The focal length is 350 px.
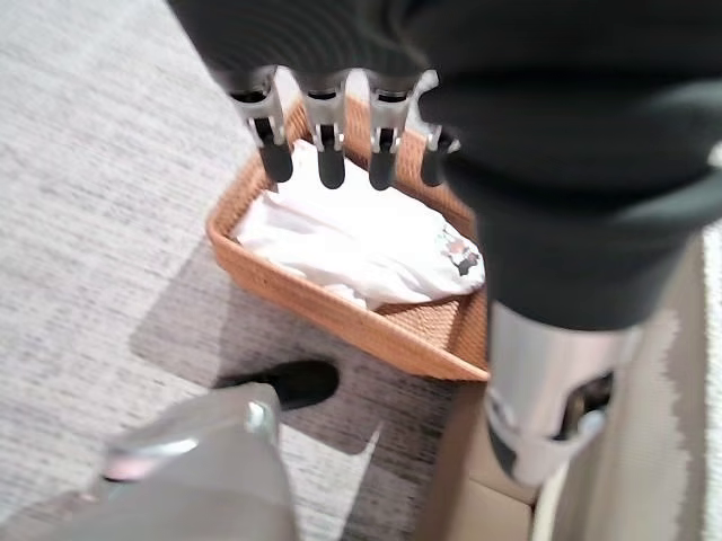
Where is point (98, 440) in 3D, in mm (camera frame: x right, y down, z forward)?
(-350, 194, 459)

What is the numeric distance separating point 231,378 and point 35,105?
550mm

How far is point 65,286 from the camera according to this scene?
504 millimetres

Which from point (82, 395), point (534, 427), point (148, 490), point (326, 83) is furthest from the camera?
point (82, 395)

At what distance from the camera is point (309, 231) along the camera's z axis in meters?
0.51

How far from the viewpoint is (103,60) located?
0.63 meters

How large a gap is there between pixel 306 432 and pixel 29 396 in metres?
0.36

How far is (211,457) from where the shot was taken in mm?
283

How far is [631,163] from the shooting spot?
51 mm

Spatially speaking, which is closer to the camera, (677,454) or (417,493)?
(677,454)

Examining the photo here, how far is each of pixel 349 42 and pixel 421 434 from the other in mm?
597

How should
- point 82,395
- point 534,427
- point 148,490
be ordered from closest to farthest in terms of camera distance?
point 534,427
point 148,490
point 82,395

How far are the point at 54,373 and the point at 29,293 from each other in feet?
0.39

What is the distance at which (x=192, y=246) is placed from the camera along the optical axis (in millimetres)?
571

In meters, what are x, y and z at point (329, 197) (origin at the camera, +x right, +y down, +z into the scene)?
(-0.058, -0.139, 0.528)

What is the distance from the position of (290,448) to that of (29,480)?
1.030 feet

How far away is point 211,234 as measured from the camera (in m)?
0.35

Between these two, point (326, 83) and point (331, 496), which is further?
point (331, 496)

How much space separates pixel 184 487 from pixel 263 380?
292 mm

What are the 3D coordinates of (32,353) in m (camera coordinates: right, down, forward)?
(-0.446, 0.083, 0.468)

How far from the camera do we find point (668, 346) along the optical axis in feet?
1.23

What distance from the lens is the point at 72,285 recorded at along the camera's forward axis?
506mm

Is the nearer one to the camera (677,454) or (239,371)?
(677,454)
